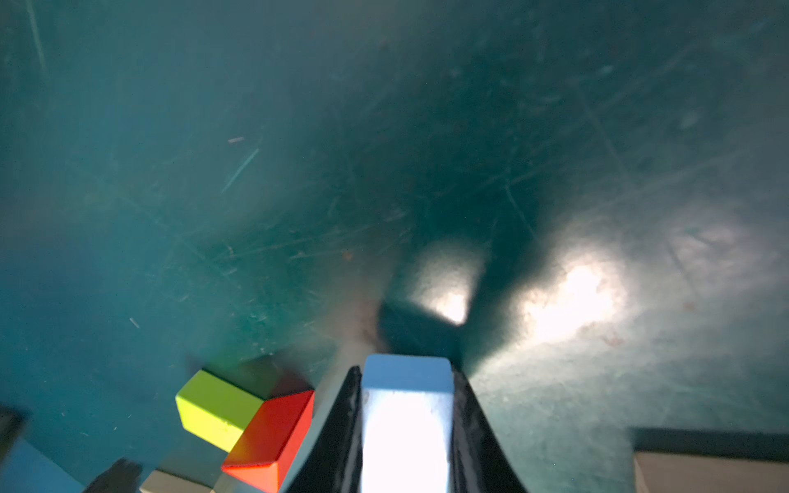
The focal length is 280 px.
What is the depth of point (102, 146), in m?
0.100
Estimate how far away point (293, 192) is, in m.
0.085
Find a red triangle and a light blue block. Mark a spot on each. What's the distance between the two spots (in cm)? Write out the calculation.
Red triangle: at (259, 461), depth ≈ 10.6 cm
Light blue block: at (407, 384), depth ≈ 8.0 cm
Difference in the image plane ≈ 6.9 cm
Depth difference = 10.6 − 8.0 = 2.6 cm
Distance = √(difference in the image plane² + depth difference²) = √(6.9² + 2.6²) = 7.4 cm
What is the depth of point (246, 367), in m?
0.131
